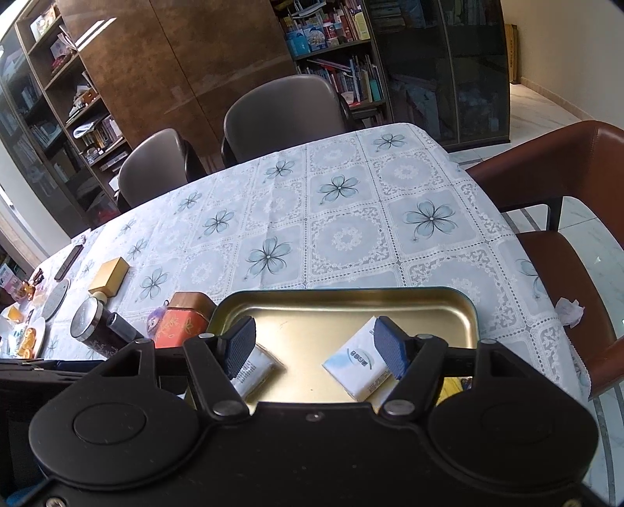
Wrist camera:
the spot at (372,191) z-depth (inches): 18.9
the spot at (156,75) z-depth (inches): 49.0
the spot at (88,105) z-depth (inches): 52.0
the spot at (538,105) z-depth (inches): 74.7
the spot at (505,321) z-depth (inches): 10.4
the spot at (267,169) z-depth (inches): 25.8
